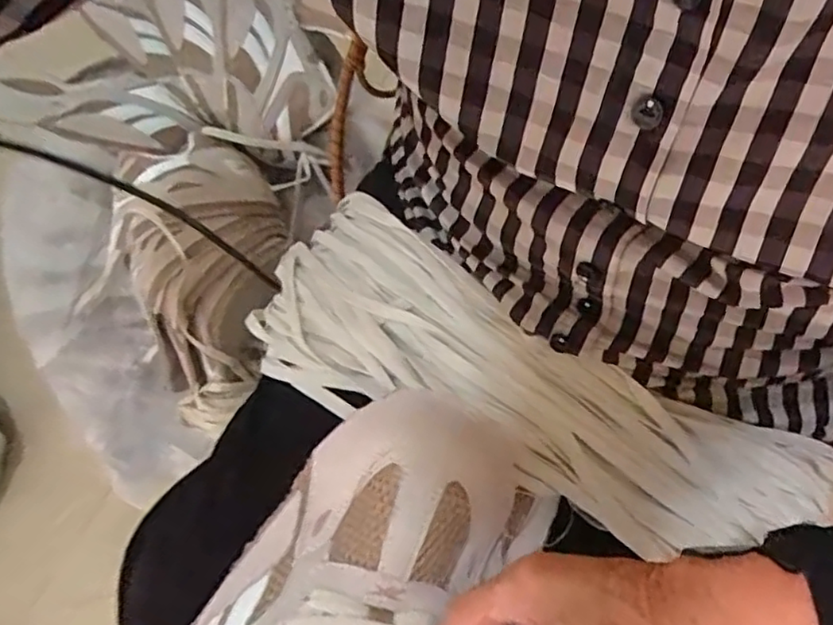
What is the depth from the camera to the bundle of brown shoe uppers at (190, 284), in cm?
60.8
